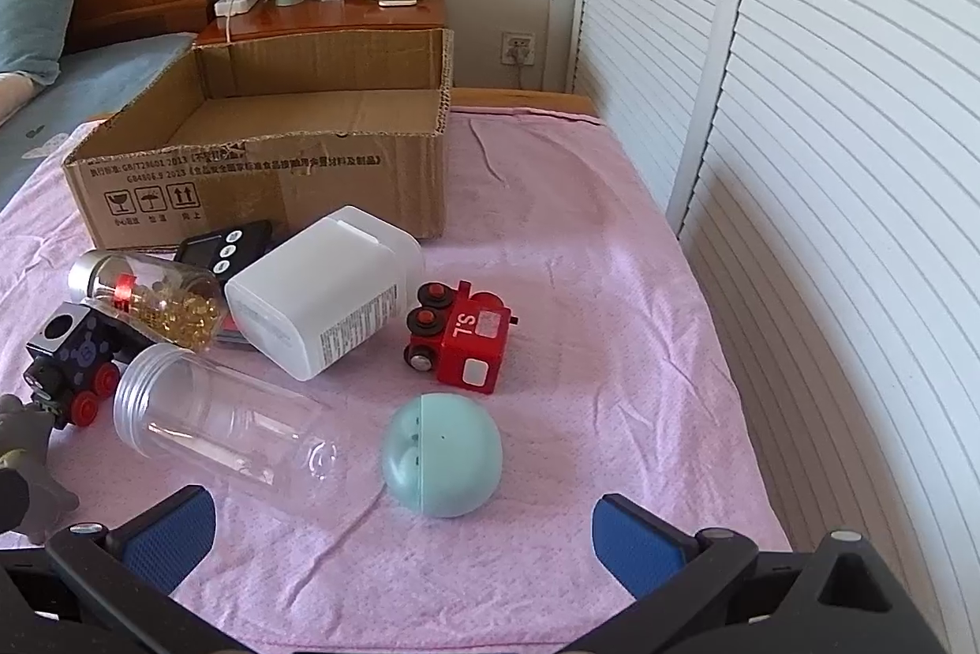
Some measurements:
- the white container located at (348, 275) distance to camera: 274 mm.
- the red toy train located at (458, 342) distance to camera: 274 mm.
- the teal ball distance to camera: 242 mm.
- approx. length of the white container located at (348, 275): 96 mm.
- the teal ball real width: 51 mm.
